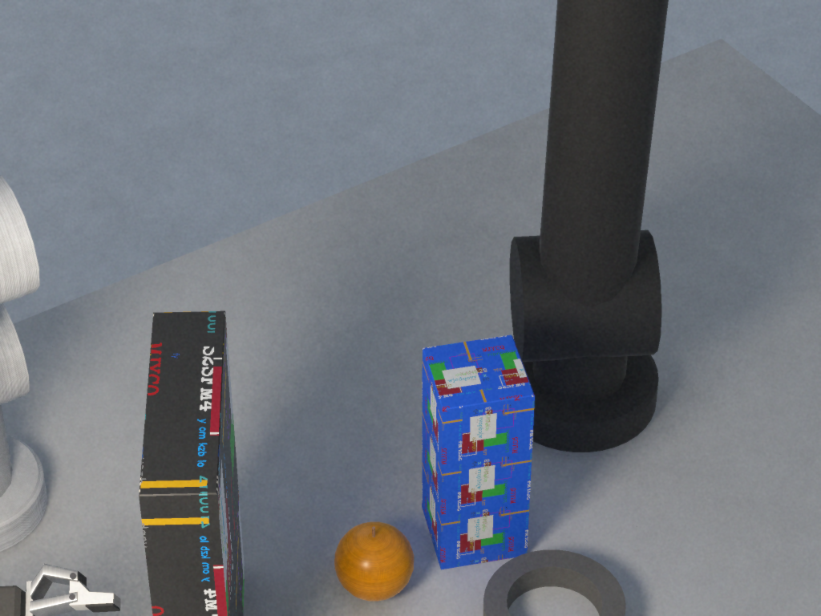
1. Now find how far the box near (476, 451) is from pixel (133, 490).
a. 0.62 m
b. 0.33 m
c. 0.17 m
b
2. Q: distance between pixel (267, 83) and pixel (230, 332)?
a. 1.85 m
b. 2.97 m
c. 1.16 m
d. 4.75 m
a
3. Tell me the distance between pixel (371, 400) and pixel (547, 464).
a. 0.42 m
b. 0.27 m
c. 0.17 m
c
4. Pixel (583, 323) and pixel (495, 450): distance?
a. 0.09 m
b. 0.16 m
b
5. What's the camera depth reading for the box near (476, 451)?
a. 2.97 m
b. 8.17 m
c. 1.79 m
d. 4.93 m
c
